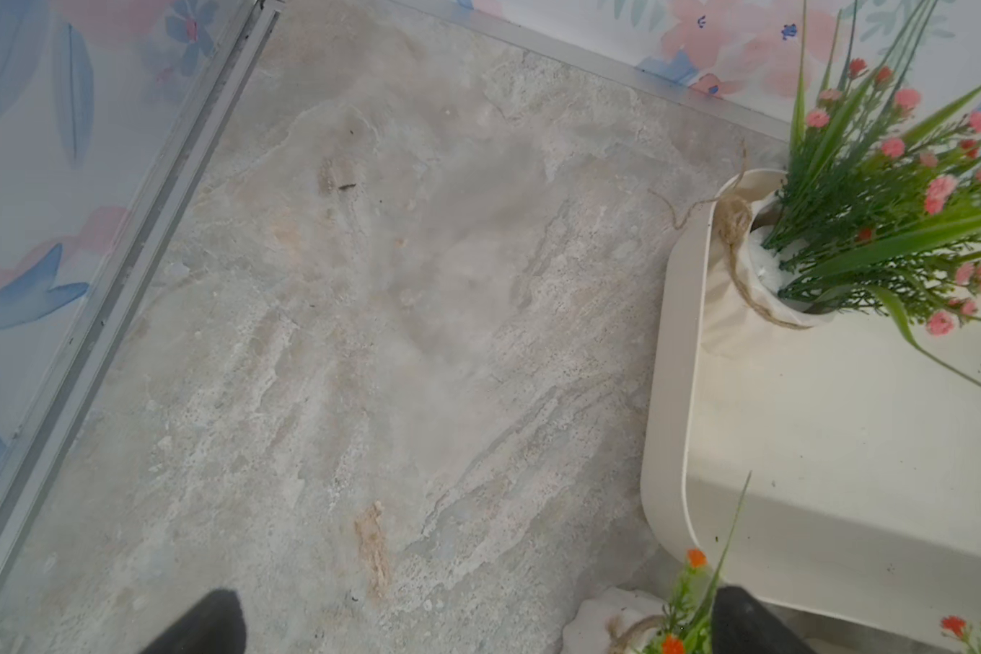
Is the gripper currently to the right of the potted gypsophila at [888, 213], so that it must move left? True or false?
false
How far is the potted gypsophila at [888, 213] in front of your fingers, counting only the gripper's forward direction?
Approximately 189 millimeters.
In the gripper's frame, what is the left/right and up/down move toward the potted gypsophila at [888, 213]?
214 millimeters right, then 27 millimeters up.
